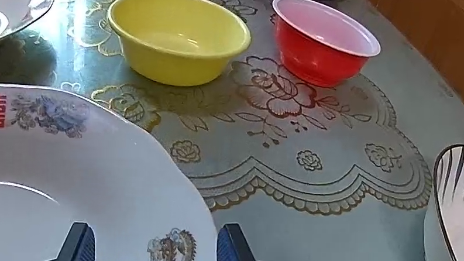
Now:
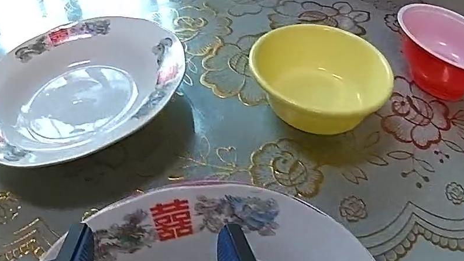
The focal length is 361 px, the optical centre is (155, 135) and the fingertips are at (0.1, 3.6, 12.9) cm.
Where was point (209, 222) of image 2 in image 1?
[21, 118]
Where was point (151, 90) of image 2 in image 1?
[16, 24]
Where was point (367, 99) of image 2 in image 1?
[216, 51]
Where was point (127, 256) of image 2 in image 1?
out of view
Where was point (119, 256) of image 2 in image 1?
out of view
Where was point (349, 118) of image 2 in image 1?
[192, 65]
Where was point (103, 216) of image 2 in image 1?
out of view
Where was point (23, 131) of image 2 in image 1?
out of view
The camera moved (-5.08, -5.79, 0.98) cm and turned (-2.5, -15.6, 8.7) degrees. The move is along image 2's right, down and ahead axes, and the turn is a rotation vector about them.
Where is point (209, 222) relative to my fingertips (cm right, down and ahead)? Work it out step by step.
In image 1: (21, 118)
Lens distortion: small
Corrected for the turn = (21, 118) rotated by (2.5, 15.6, -8.7) degrees = (122, 116)
Disparity in y = 116 − 222 = -106 px
Pixels from centre = 116 − 135 = -19 px
Depth = (focal length × move down − pixels from centre × move ahead) ÷ disparity = (361 × (-5.79) − (-19) × 0.98) ÷ (-106) = (-2090.19 − (-18.62)) ÷ (-106) = -2071.57 ÷ (-106) = 19.5 cm
Right of the camera = (x − centre x) × depth ÷ focal length = (209 − 155) × 19.5 ÷ 361 = 2.9 cm
Down from the camera = (y − centre y) × depth ÷ focal length = (222 − 135) × 19.5 ÷ 361 = 4.7 cm
Offset = (right, down, depth) − fingertips = (2.9, 4.7, 19.5) − (0.1, 3.6, 12.9) = (2.8, 1.1, 6.6) cm
Is that point where the fingertips would close? no
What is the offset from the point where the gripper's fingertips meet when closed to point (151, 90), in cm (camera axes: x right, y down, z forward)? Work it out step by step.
In image 1: (16, 24)
Lens distortion: too large to triangulate
Depth by eye ≈ 29.1 cm
Right of the camera = (x − centre x) × depth ÷ focal length = (151 − 155) × 29.1 ÷ 361 = -0.3 cm
Down from the camera = (y − centre y) × depth ÷ focal length = (90 − 135) × 29.1 ÷ 361 = -3.6 cm
Offset = (right, down, depth) − fingertips = (-0.3, -3.6, 29.1) − (0.1, 3.6, 12.9) = (-0.4, -7.2, 16.2) cm
Is that point where the fingertips would close? no
